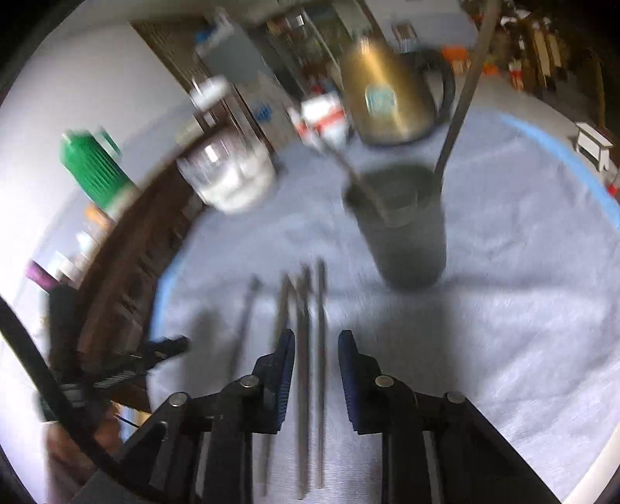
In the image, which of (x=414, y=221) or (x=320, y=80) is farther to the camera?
(x=320, y=80)

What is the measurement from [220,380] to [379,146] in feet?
1.499

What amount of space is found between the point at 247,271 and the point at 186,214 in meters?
0.372

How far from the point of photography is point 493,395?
5.15 inches

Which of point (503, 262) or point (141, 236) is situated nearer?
point (503, 262)

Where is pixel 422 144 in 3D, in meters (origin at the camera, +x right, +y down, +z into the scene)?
(0.192, -0.229, 0.348)

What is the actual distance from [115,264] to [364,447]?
21.88 inches

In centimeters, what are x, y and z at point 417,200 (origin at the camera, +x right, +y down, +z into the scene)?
(9.4, -6.6, 19.6)

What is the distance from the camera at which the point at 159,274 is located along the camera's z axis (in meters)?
0.501

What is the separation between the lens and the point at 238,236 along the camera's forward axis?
457mm

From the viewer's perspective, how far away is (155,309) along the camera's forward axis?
1.537 ft

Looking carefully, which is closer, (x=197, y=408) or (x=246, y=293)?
(x=197, y=408)

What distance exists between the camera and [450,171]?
11.24 inches

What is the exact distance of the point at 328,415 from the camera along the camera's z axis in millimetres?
190

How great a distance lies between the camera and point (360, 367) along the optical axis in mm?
91

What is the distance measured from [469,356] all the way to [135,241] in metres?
0.632

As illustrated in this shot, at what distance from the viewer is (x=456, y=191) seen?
0.862 feet

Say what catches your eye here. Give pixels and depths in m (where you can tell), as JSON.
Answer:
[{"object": "holder cup", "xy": [407, 225], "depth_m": 0.148}, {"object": "green thermos", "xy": [93, 166]}]
